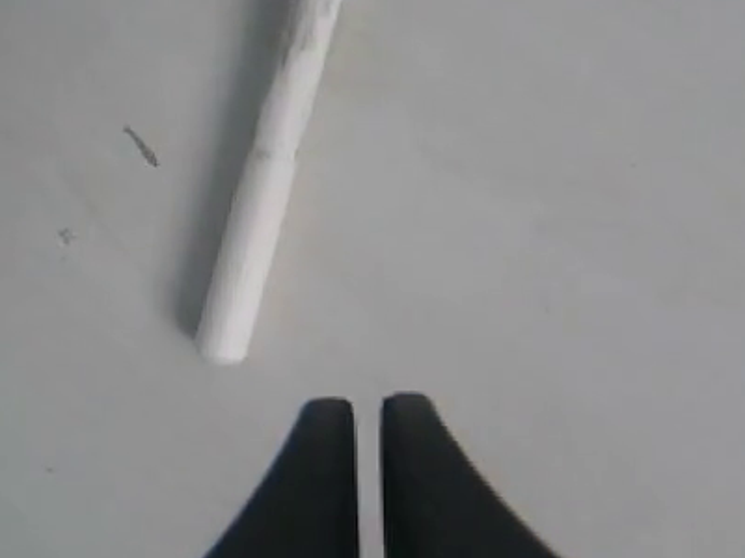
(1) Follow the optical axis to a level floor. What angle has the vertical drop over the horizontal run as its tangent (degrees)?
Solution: approx. 82°
